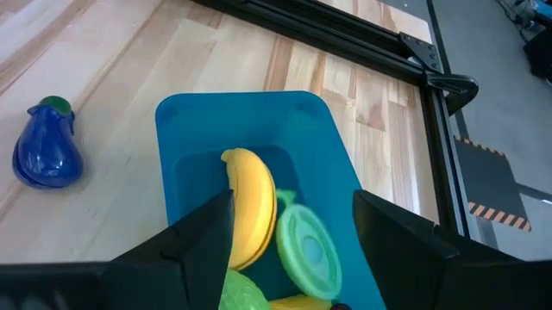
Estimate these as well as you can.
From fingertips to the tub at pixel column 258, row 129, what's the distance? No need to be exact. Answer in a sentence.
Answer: The Euclidean distance from the gripper fingertips to the tub at pixel column 258, row 129 is 15 centimetres.
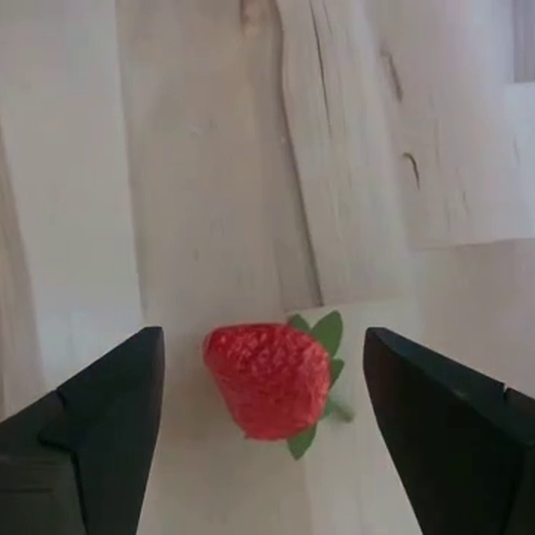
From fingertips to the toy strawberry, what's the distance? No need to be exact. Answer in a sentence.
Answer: The Euclidean distance from the gripper fingertips to the toy strawberry is 2 centimetres.
